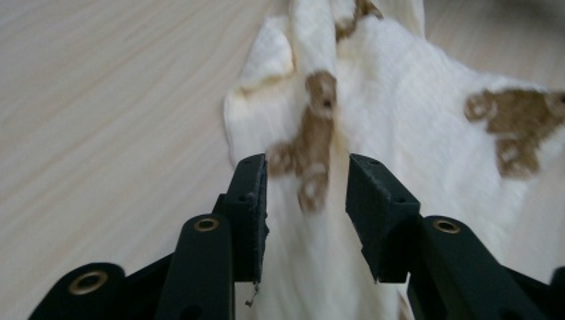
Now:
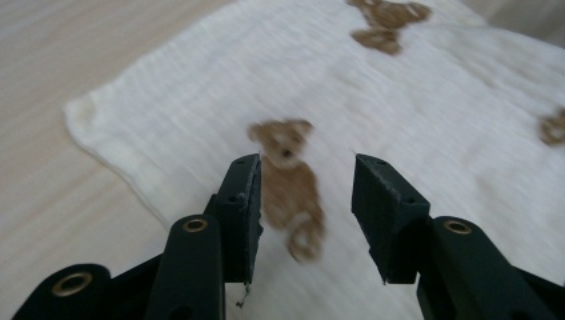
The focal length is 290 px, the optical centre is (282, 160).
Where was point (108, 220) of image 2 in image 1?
[53, 214]
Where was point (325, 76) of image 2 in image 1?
[257, 68]
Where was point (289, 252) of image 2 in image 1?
hidden
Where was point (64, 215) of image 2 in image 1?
[8, 214]
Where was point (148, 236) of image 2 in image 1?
[92, 224]
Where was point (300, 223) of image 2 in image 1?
hidden
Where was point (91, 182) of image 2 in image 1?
[35, 181]
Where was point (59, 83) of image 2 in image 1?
[0, 94]
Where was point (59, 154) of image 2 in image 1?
[2, 159]
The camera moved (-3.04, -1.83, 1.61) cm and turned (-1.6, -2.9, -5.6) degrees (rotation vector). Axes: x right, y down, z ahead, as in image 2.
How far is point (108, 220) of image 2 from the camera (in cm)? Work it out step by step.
In image 1: (53, 214)
Lens distortion: small
With the camera's turn undone = (53, 214) rotated by (1.6, 2.9, 5.6) degrees = (73, 183)
Disparity in y = 183 - 220 = -37 px
Pixels from centre = 183 - 160 = 23 px
Depth = (focal length · move down - pixels from centre · move ahead) / disparity = (290 · (-1.83) - 23 · 1.61) / (-37) = (-530.7 - 37.03) / (-37) = -567.73 / (-37) = 15.3 cm
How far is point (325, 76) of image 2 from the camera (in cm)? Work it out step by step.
In image 1: (257, 68)
Lens distortion: small
With the camera's turn undone = (257, 68) rotated by (1.6, 2.9, 5.6) degrees = (281, 58)
Disparity in x = 281 - 325 = -44 px
Pixels from centre = 281 - 282 = -1 px
Depth = (focal length · move right - pixels from centre · move ahead) / disparity = (290 · (-3.04) - (-1) · 1.61) / (-44) = (-881.6 - (-1.61)) / (-44) = -879.99 / (-44) = 20.0 cm
